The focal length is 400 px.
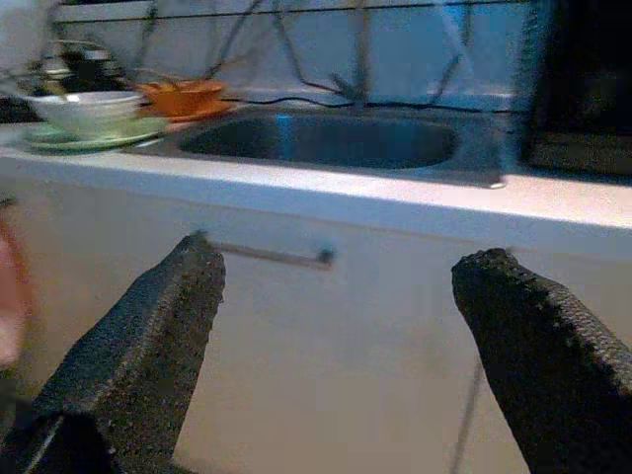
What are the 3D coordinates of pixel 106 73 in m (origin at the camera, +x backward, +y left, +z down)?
(-1.006, 0.529, -0.407)

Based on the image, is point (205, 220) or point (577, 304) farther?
point (205, 220)

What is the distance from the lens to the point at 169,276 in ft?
0.260

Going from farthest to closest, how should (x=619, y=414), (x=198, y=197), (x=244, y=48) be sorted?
(x=244, y=48) → (x=198, y=197) → (x=619, y=414)

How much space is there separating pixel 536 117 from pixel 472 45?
0.384 m

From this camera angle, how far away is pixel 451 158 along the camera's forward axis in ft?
1.722

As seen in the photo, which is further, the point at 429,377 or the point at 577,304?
the point at 429,377

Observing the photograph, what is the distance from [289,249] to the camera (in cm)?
47.0

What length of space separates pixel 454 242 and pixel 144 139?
503 millimetres

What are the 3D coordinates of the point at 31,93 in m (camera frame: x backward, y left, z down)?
(-0.818, 0.584, -0.290)

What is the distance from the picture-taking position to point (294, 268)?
482 millimetres

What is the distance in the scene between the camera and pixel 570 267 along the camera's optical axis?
36.8cm

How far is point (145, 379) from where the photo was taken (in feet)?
0.205

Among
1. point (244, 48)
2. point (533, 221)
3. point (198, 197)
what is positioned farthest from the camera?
point (244, 48)

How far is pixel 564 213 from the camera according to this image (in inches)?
14.25

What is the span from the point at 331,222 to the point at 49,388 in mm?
385

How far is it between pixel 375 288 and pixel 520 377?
38.1 cm

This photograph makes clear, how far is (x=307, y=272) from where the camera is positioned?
1.571ft

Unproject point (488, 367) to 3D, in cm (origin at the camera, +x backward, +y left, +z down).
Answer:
(-9.0, -4.0, 3.0)

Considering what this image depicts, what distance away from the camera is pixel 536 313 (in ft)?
0.238

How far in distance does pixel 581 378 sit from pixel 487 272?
0.098 feet

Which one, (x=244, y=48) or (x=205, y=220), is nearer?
(x=205, y=220)

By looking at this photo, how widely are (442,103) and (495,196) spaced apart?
483 mm
